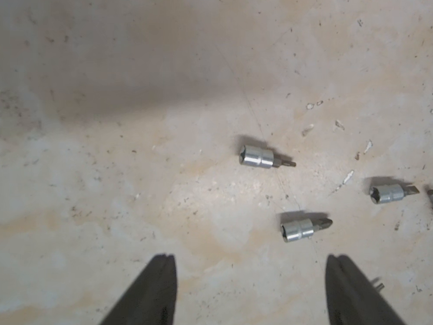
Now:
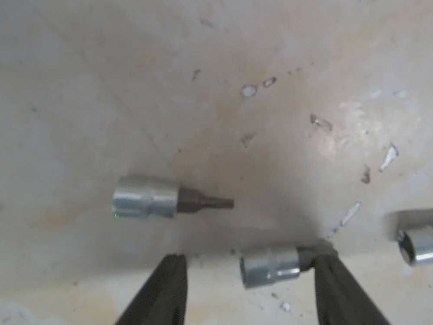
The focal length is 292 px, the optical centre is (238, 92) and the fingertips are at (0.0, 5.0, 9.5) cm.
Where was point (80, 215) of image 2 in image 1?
[211, 167]
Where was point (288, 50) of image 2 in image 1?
[330, 89]
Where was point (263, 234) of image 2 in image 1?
[305, 186]
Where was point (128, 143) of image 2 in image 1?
[248, 127]
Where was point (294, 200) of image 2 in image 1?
[322, 167]
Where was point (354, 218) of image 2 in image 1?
[350, 179]
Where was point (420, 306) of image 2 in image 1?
[378, 238]
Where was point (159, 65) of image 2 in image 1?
[272, 89]
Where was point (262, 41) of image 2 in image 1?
[319, 83]
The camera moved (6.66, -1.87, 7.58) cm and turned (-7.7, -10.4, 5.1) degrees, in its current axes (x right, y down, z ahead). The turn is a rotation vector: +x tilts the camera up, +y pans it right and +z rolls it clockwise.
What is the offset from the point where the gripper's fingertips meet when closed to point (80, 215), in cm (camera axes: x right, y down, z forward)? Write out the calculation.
In image 1: (211, 167)
Lens distortion: small
With the camera's turn undone = (211, 167) rotated by (7.7, 10.4, -5.1) degrees = (269, 126)
Disparity in x = 269 - 80 = 189 px
Pixels from centre = 269 - 238 = 31 px
Depth = (focal length * move right - pixels from centre * move ahead) / disparity = (292 * 6.66 - 31 * 7.58) / 189 = (1944.72 - 234.98) / 189 = 1709.74 / 189 = 9.0 cm
Right of the camera: about -4.9 cm
Down from the camera: about 3.6 cm
From the fingertips = (right, down, depth) - fingertips = (-4.9, 3.6, 9.0) - (0.0, 5.0, 9.5) = (-4.9, -1.4, -0.5) cm
Between the fingers? maybe
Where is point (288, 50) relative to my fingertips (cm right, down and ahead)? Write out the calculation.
In image 1: (330, 89)
Lens distortion: small
With the camera's turn undone = (330, 89) rotated by (7.7, 10.4, -5.1) degrees = (392, 36)
Disparity in x = 392 - 288 = 104 px
Pixels from centre = 392 - 238 = 154 px
Depth = (focal length * move right - pixels from centre * move ahead) / disparity = (292 * 6.66 - 154 * 7.58) / 104 = (1944.72 - 1167.32) / 104 = 777.4 / 104 = 7.5 cm
Right of the camera = (x - centre x) * depth / focal length = (288 - 238) * 7.5 / 292 = 1.3 cm
Down from the camera = (y - centre y) * depth / focal length = (50 - 92) * 7.5 / 292 = -1.1 cm
From the fingertips = (right, down, depth) - fingertips = (1.3, -1.1, 7.5) - (0.0, 5.0, 9.5) = (1.3, -6.1, -2.0) cm
Between the fingers? no
